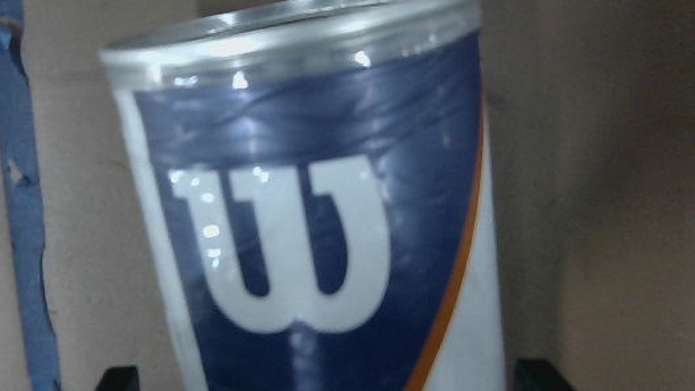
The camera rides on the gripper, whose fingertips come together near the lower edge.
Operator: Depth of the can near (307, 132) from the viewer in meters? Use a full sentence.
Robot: Along the camera's viewing axis, the can near (307, 132) is 0.118 metres out.
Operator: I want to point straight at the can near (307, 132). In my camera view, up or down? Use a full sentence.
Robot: For pointing at the can near (307, 132), the required shift in the wrist image is up.
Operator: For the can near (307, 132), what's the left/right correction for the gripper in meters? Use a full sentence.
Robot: The left-right offset of the can near (307, 132) with respect to the end effector is 0.006 metres left.
